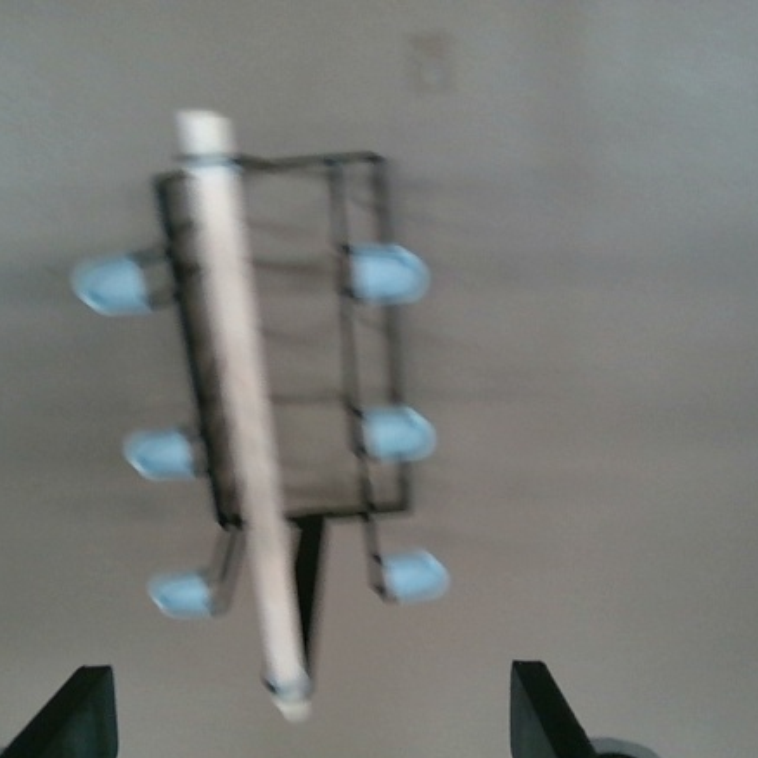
The light blue cup at (x=108, y=284) appears at a camera distance of 25.8 cm.
Edge to edge, the light blue cup at (x=108, y=284) spans 2.8 cm.
